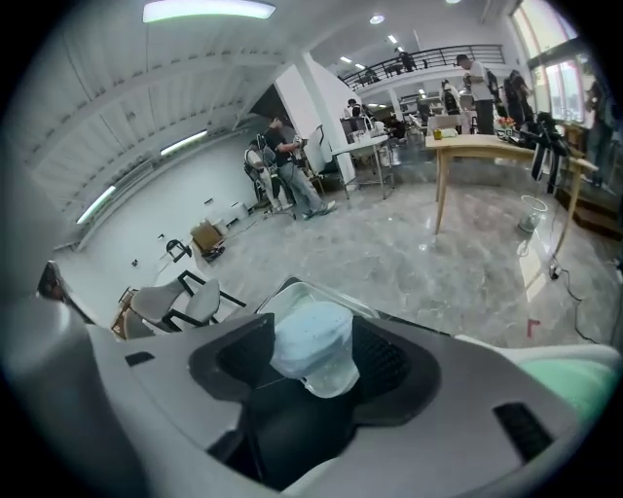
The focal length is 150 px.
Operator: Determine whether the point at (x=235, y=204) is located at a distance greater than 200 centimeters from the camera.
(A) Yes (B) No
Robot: A
